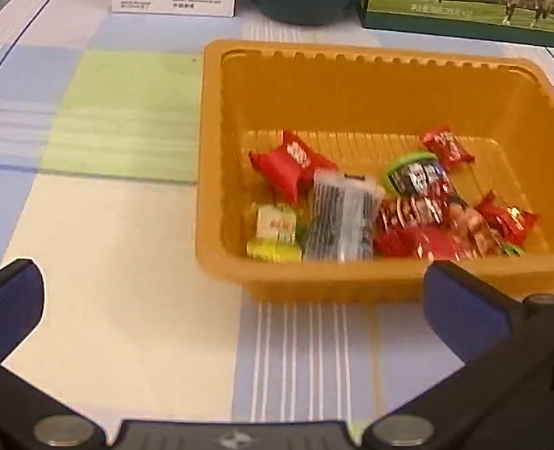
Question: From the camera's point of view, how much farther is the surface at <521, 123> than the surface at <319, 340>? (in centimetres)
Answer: 11.5 centimeters

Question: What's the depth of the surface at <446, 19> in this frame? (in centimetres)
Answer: 60.0 centimeters

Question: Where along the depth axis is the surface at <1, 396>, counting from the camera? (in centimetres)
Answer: 6.7 centimeters

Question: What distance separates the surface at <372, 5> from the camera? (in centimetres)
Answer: 58.7 centimeters

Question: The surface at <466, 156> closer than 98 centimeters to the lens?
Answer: yes

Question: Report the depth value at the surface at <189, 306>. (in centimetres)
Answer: 33.2 centimeters

